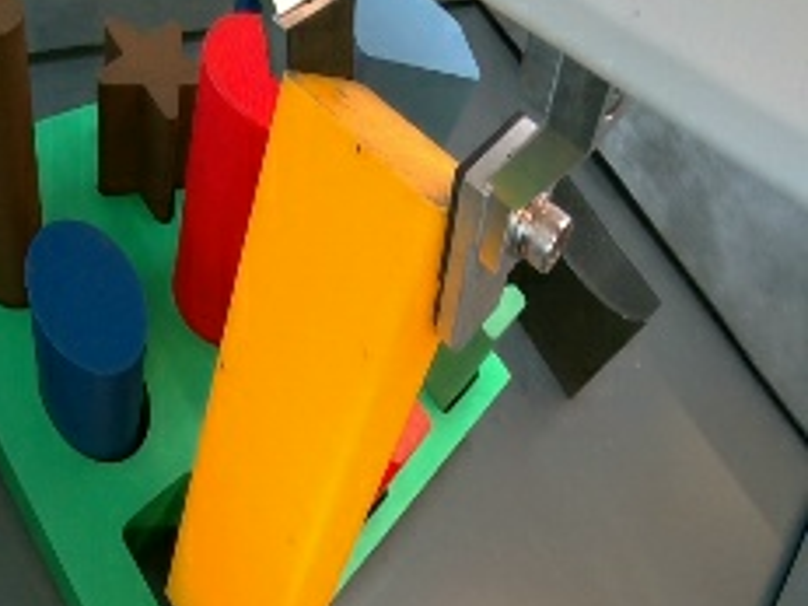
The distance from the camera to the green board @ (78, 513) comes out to 8 in.
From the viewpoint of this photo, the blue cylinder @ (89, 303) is 8 in away.
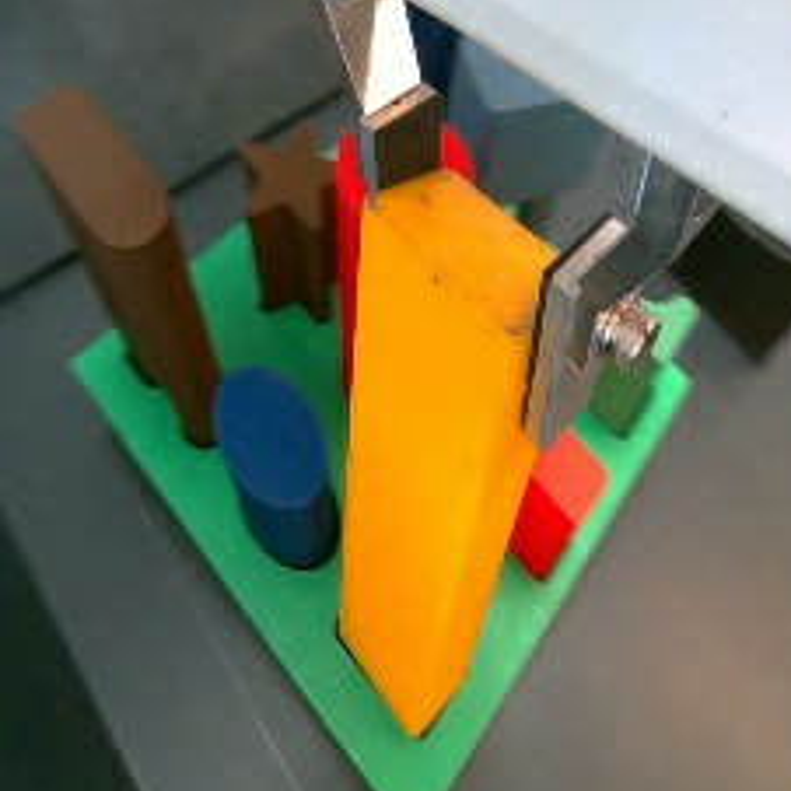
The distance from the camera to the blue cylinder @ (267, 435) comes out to 9 in.
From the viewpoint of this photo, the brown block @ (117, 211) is 7 in away.
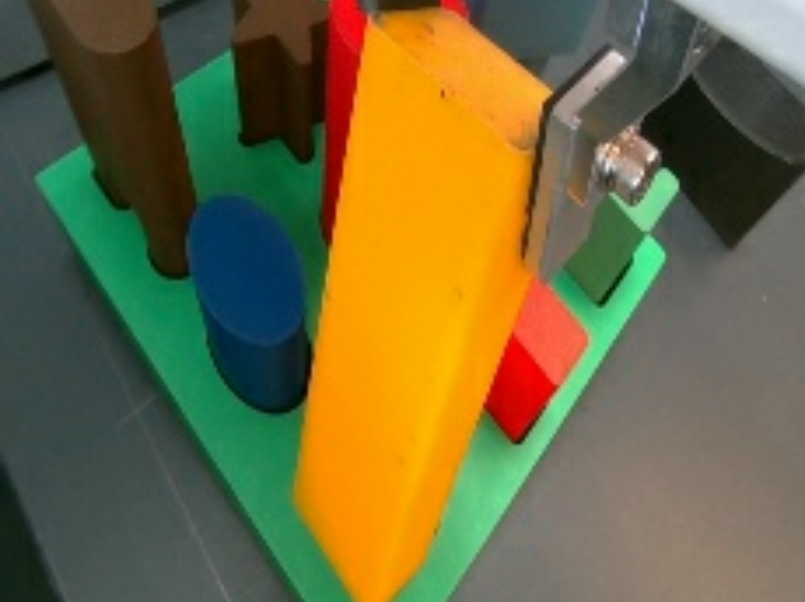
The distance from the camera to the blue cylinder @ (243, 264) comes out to 8 in.
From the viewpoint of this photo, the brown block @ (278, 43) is 10 in away.
